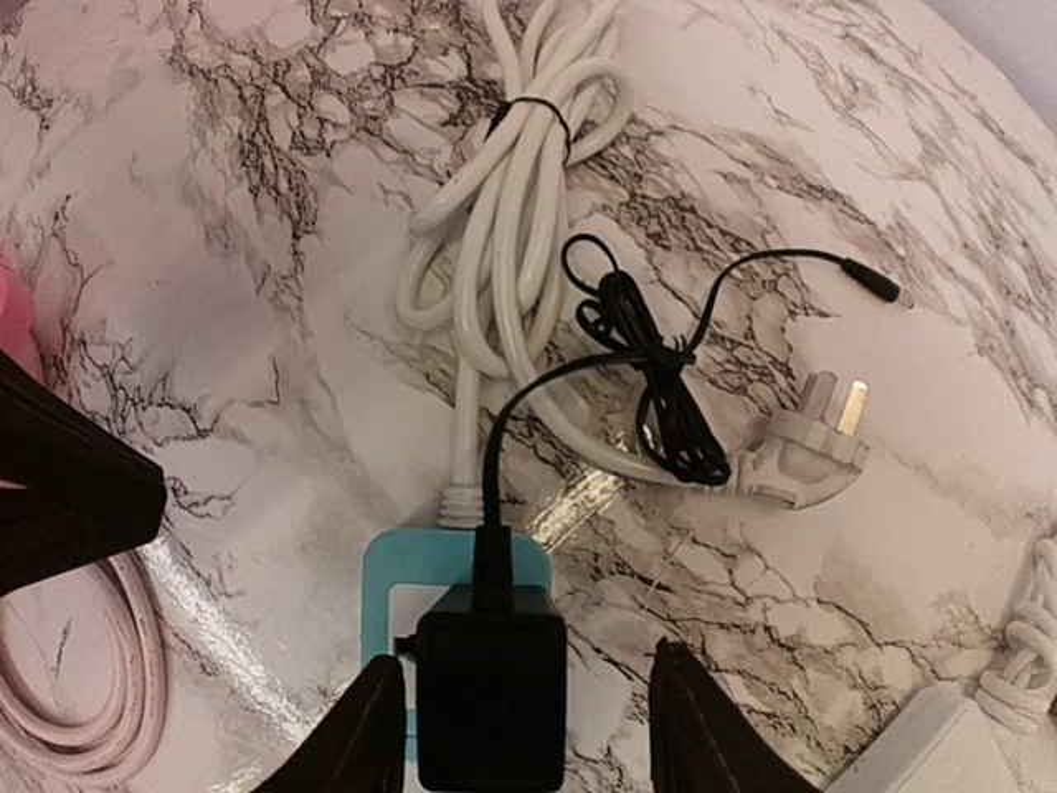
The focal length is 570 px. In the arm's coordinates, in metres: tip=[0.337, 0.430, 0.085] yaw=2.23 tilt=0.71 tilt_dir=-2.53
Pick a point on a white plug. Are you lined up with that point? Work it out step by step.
White plug: at (805, 461)
Spot straight below the gripper: (521, 681)
Error right in the image ≈ 0.088 m
Error up in the image ≈ 0.045 m
Image right, in the arm's axes = (cos(yaw), sin(yaw)) = (cos(2.23), sin(2.23)) = (-0.612, 0.790)
Image up, in the arm's axes = (-sin(yaw), cos(yaw)) = (-0.790, -0.612)
Move = error right · image right + error up · image up = 0.088 · (-0.612, 0.790) + 0.045 · (-0.790, -0.612) = (-0.089, 0.042) m
Target = tip + move = (0.337, 0.430) + (-0.089, 0.042) = (0.248, 0.472) m
Distance to move = √((-0.089)² + 0.042²) = 0.098 m
Lined up (within 0.02 m)? 0.098 ≥ 0.02, so no
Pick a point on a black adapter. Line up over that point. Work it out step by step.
Black adapter: at (489, 651)
Spot straight below the gripper: (521, 681)
Error right in the image ≈ -0.005 m
Error up in the image ≈ 0.006 m
Image right, in the arm's axes = (cos(yaw), sin(yaw)) = (cos(2.23), sin(2.23)) = (-0.612, 0.790)
Image up, in the arm's axes = (-sin(yaw), cos(yaw)) = (-0.790, -0.612)
Move = error right · image right + error up · image up = -0.005 · (-0.612, 0.790) + 0.006 · (-0.790, -0.612) = (-0.002, -0.008) m
Target = tip + move = (0.337, 0.430) + (-0.002, -0.008) = (0.335, 0.422) m
Distance to move = √((-0.002)² + (-0.008)²) = 0.008 m
Lined up to begin with (within 0.02 m)? 0.008 < 0.02, so yes
